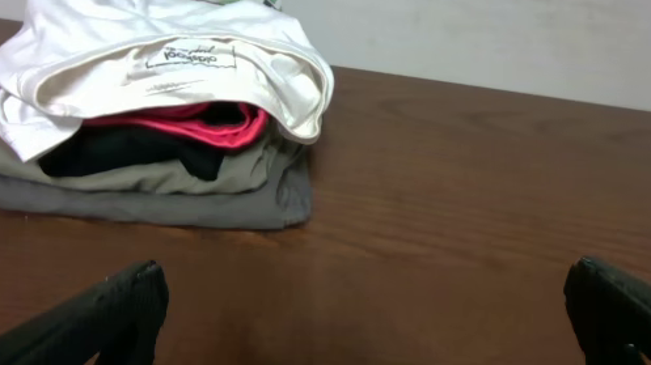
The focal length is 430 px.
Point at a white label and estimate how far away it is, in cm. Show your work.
Position in the image: (189, 51)
Edge pixels: (155, 54), (233, 53)
Apparent size = √((233 - 155)² + (54 - 53)²) = 78 px
Actual size ≈ 5.0 cm
Depth = focal length · actual size / apparent size = 430 · 5.0 / 78 = 27.6 cm
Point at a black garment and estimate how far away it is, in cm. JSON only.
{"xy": [105, 148], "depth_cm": 28.7}
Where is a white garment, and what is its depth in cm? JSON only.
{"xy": [110, 52], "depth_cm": 27.0}
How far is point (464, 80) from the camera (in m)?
0.638
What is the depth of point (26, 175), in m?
0.290
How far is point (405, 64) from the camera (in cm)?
62.2
